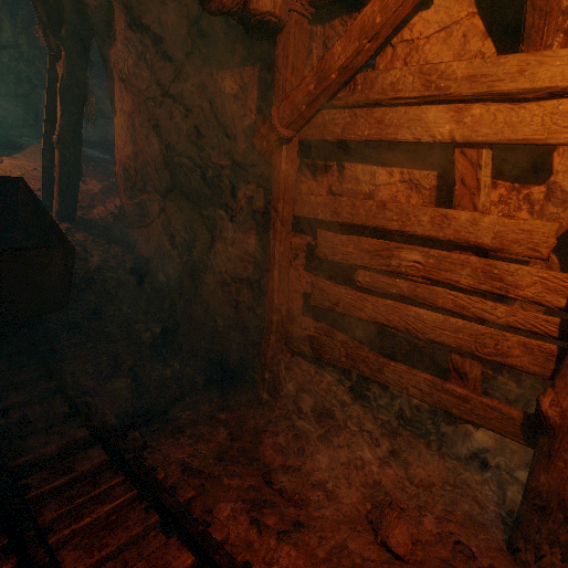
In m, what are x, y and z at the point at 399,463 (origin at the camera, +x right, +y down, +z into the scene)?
(1.10, 1.70, 3.26)

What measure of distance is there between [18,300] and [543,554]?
464cm

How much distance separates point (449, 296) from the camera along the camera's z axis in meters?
2.62

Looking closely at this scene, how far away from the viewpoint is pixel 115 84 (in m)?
5.41

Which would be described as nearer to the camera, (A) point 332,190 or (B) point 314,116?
(B) point 314,116

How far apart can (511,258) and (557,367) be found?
962 mm

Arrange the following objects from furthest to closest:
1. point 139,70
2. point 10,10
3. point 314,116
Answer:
point 10,10 > point 139,70 > point 314,116

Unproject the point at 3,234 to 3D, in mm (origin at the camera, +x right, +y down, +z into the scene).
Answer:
(-3275, -576, 4399)

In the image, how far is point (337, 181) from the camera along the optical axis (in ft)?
11.4

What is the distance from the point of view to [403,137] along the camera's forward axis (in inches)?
104

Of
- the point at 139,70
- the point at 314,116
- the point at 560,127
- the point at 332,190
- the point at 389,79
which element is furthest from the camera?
the point at 139,70

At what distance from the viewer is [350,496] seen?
288cm

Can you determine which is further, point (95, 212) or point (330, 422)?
point (95, 212)

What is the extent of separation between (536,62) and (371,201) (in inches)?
52.6

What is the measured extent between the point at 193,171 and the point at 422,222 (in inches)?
128

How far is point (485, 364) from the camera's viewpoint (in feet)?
10.2

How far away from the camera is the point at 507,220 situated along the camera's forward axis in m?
2.29

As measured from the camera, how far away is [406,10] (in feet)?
7.50

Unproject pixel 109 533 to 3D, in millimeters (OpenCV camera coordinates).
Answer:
(-1138, 1645, 2405)

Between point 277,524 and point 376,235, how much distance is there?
256 cm

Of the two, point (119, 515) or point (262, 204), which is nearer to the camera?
point (119, 515)

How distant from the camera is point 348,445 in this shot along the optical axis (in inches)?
135

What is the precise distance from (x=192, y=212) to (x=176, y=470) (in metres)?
3.27
